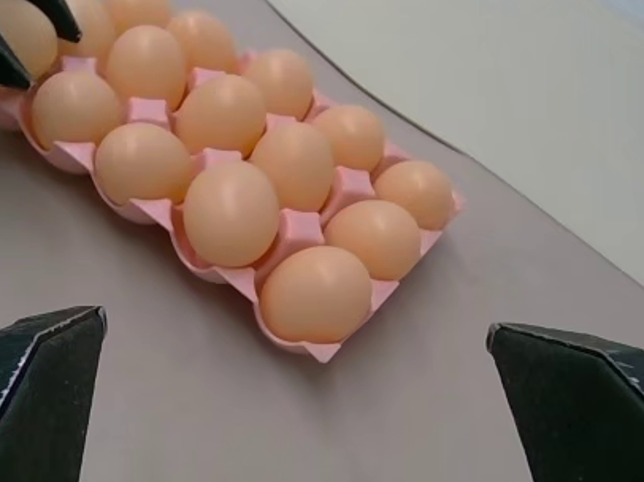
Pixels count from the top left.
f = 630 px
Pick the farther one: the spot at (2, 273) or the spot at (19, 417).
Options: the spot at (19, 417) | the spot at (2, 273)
the spot at (2, 273)
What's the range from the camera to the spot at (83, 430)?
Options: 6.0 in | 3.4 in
3.4 in
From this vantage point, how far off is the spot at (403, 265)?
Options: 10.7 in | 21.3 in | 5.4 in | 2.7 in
10.7 in
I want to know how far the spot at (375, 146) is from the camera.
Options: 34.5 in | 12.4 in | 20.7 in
12.4 in
